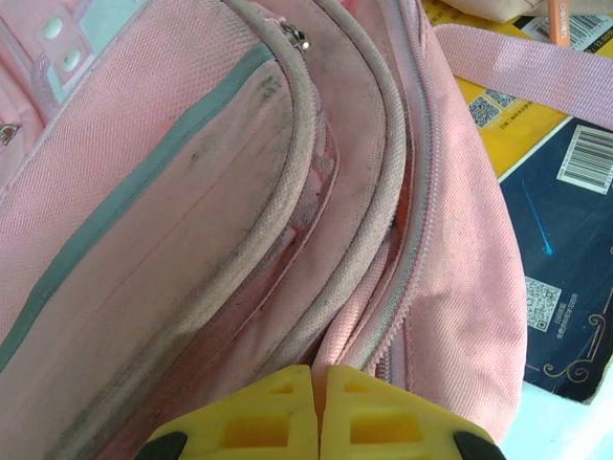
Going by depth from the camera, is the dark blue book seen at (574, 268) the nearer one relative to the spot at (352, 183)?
No
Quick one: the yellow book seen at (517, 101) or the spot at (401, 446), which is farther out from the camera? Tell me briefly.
The more distant is the yellow book seen at (517, 101).
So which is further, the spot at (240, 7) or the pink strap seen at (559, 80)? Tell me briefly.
The pink strap seen at (559, 80).
